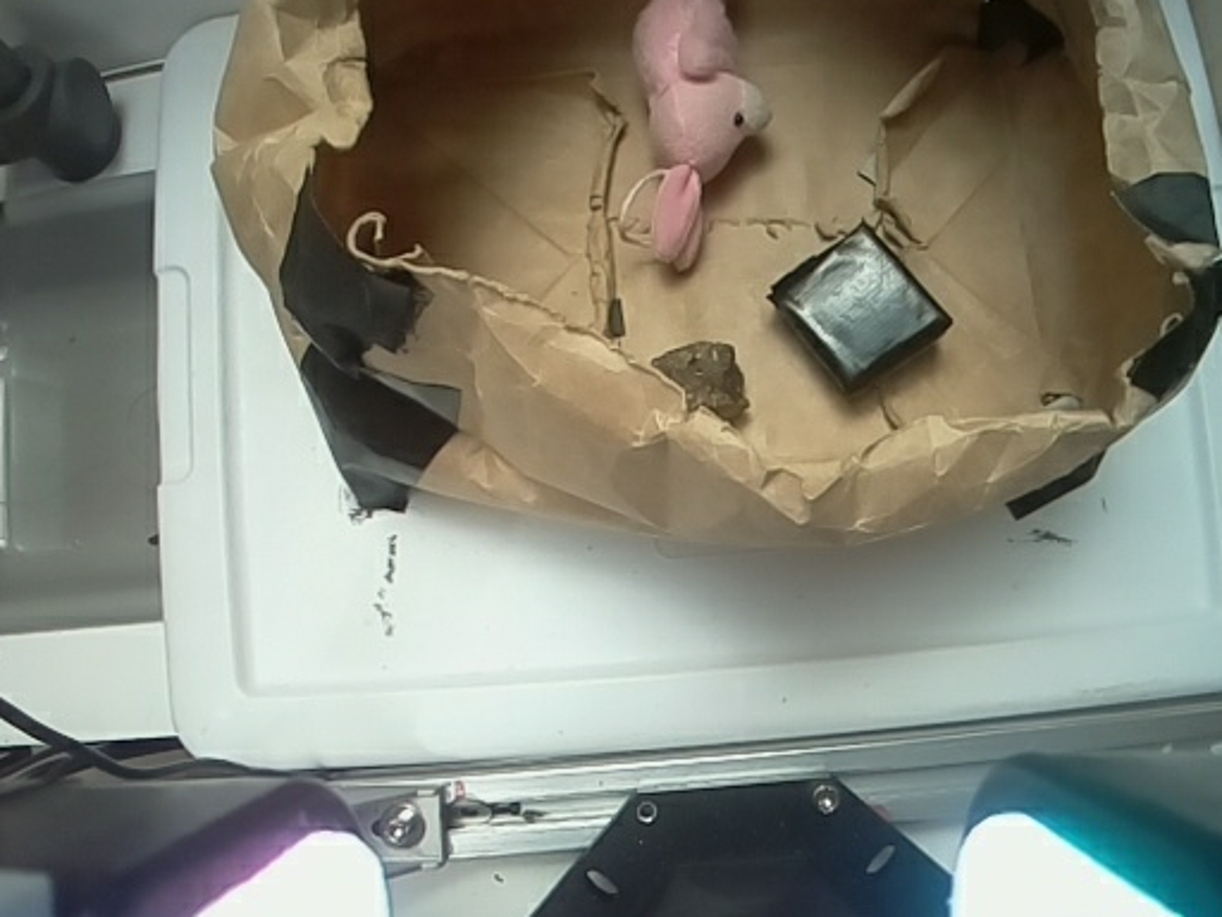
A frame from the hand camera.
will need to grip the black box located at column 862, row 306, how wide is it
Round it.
Roughly 4 centimetres.
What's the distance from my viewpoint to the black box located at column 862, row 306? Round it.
Roughly 26 centimetres.
